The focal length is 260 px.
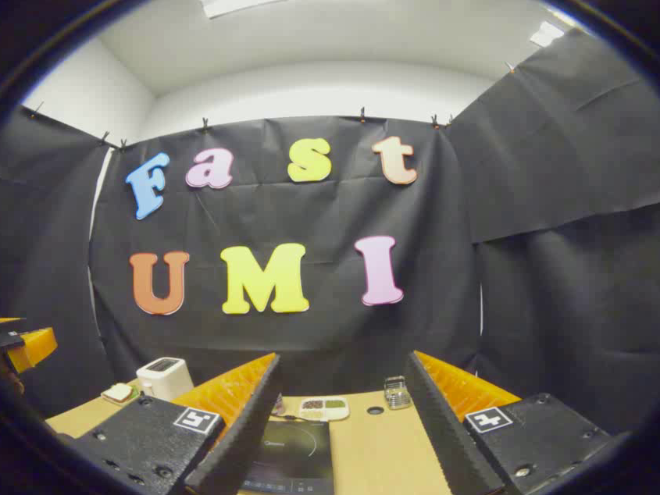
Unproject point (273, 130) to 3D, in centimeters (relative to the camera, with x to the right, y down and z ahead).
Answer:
(-29.7, -69.2, 116.1)

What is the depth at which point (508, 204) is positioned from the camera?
2.454 ft

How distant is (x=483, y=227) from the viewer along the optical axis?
2.951 ft

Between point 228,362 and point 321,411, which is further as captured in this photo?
point 228,362

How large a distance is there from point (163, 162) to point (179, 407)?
1432 millimetres

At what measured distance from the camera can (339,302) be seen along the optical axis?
97.2 centimetres

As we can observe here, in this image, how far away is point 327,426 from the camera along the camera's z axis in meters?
0.52

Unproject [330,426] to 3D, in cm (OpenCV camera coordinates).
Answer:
(-0.8, 58.3, 55.1)

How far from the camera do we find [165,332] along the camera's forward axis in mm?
829

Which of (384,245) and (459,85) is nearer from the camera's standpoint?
(384,245)

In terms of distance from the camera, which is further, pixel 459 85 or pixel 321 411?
pixel 459 85

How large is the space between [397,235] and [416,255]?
0.416ft

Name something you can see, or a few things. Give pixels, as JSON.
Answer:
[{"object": "induction cooktop", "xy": [292, 457]}]

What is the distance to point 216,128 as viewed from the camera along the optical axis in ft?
3.74

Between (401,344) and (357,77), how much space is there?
187.7cm

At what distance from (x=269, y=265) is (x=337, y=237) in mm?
307

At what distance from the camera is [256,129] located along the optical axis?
1148 mm

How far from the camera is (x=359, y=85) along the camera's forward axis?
1332 mm
